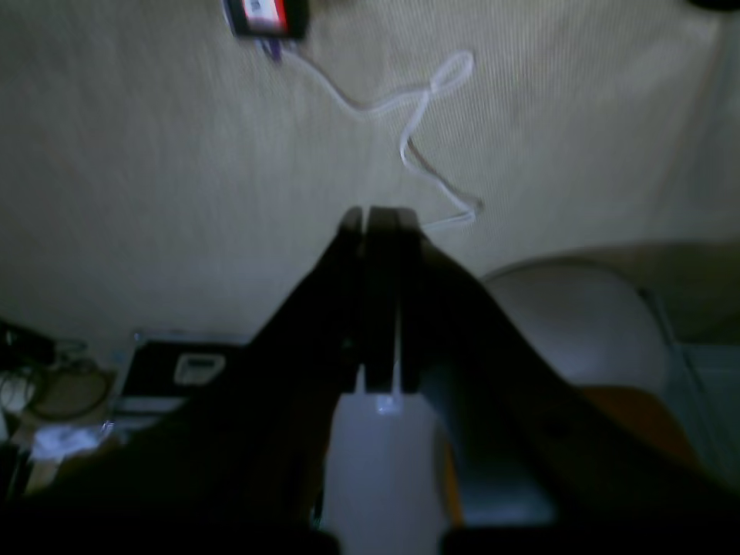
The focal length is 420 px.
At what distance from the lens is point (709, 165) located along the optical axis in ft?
1.352

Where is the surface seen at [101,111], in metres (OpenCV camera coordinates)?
(-0.233, -0.145, 0.377)

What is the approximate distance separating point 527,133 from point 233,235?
1.131 ft

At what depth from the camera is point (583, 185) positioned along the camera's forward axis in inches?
17.31

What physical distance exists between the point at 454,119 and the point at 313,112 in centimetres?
12.6

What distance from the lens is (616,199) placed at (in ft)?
1.496

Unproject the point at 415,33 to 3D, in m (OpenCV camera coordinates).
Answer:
(0.034, -0.184, 0.316)

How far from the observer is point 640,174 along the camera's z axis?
426mm

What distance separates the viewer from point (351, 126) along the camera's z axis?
386 millimetres

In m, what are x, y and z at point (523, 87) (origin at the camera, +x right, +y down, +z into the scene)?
(0.129, -0.160, 0.350)

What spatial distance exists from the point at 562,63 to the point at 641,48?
60 mm

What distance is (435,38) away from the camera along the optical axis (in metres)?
0.319

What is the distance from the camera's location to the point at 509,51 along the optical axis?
32.5cm

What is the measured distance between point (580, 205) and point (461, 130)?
0.584 feet

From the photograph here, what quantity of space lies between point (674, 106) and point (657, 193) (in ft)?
0.371

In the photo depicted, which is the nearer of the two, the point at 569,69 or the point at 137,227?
the point at 569,69

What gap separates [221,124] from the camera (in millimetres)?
387

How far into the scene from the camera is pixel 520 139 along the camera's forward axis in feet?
1.289

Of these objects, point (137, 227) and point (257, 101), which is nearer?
point (257, 101)

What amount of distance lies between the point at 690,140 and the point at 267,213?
1.431 feet
